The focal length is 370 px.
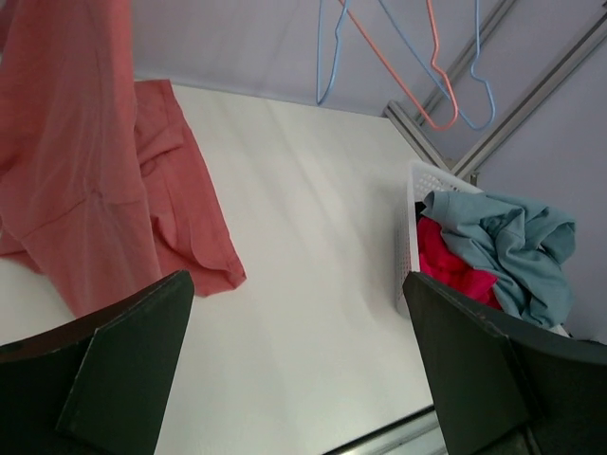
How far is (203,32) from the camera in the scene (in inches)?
28.32

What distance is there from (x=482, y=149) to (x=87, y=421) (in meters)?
0.934

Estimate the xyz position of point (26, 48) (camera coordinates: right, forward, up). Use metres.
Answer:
(-0.277, 0.364, 0.181)

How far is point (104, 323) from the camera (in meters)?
0.087

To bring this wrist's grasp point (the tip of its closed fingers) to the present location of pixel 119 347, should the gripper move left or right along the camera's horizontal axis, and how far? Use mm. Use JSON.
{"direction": "left", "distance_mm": 43}

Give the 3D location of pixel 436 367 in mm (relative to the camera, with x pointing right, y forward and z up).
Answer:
(42, 117, -43)

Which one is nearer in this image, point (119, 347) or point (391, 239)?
point (119, 347)

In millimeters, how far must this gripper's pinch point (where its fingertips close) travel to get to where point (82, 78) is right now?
249

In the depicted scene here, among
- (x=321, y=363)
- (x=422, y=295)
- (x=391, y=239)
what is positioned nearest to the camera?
(x=422, y=295)

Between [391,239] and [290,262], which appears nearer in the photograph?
[290,262]

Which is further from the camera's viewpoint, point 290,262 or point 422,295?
point 290,262

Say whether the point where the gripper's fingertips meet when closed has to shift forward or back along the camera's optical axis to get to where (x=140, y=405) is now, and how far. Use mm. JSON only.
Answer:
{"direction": "back", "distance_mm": 48}

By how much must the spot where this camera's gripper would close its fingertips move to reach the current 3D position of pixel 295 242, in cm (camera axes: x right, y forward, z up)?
(-1.4, 45.9, 0.1)

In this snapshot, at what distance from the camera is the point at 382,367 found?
0.520 meters

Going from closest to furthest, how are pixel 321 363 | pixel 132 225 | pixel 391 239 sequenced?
pixel 132 225 → pixel 321 363 → pixel 391 239

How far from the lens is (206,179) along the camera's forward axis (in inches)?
24.24

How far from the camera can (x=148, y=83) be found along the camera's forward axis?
2.309ft

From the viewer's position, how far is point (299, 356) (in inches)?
18.94

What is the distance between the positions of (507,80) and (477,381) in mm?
1027

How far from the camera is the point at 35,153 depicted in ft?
1.282

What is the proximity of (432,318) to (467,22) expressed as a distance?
3.457 ft

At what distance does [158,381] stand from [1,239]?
0.406 metres

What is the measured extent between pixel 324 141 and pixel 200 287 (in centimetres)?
49.5

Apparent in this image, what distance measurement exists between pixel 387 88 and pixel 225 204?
0.653 m

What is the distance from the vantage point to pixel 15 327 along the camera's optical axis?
37.8 centimetres

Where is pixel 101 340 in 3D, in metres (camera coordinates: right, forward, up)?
(-0.045, 0.082, -0.024)

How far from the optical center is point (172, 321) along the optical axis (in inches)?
4.89
